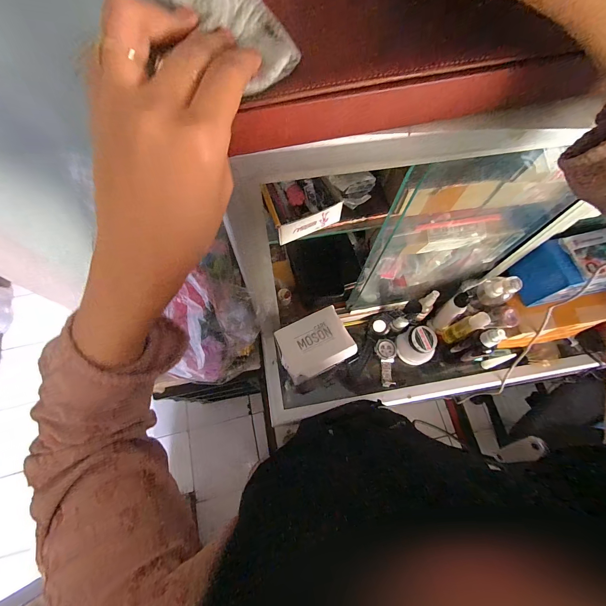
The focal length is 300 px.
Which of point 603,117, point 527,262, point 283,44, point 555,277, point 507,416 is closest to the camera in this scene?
point 283,44

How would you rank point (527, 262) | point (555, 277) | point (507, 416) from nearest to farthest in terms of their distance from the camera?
point (555, 277) < point (527, 262) < point (507, 416)

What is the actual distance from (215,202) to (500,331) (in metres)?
0.539

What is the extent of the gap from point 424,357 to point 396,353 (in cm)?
5.7

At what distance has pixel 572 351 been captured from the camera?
67.7 cm

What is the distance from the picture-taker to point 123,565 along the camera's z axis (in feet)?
0.618

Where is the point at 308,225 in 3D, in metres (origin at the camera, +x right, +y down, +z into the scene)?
(0.007, -0.098, 0.378)

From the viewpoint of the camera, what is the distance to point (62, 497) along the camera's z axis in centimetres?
22.1

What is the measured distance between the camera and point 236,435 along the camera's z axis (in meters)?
1.438

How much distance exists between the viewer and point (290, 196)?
15.11 inches

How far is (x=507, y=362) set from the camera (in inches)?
24.54

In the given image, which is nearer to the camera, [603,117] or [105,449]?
[603,117]

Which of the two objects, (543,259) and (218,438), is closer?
(543,259)

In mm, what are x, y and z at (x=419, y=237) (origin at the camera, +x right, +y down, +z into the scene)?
(192, -108, 489)

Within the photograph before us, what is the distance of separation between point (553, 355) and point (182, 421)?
1458 millimetres

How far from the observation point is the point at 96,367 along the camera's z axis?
0.682 feet

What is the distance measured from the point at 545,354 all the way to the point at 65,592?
2.754 feet

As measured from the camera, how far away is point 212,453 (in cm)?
140.3

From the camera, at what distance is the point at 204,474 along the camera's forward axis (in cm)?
135.9

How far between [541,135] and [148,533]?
434mm

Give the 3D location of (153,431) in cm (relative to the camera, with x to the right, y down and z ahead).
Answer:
(-69.4, 59.8, 137.6)

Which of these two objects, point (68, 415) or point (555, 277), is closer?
point (68, 415)

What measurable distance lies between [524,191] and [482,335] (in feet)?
0.832
